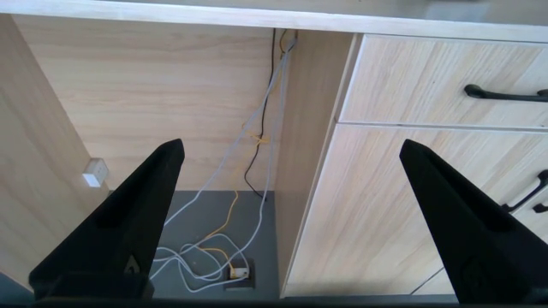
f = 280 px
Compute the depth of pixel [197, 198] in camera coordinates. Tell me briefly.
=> The camera is 122.6 centimeters from pixel [197, 198].
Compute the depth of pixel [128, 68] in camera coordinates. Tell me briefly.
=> The camera is 85.3 centimeters from pixel [128, 68].
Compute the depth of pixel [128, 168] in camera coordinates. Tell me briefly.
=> The camera is 115.5 centimeters from pixel [128, 168].
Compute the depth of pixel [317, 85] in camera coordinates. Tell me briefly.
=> The camera is 49.0 centimeters from pixel [317, 85].
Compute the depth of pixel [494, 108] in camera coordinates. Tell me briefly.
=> The camera is 38.5 centimeters from pixel [494, 108].
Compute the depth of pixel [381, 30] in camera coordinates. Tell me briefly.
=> The camera is 30.2 centimeters from pixel [381, 30].
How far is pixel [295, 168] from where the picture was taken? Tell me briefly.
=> Pixel [295, 168] sits about 69.3 centimeters away.
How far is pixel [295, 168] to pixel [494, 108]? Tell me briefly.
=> I'd say 40.1 centimeters.
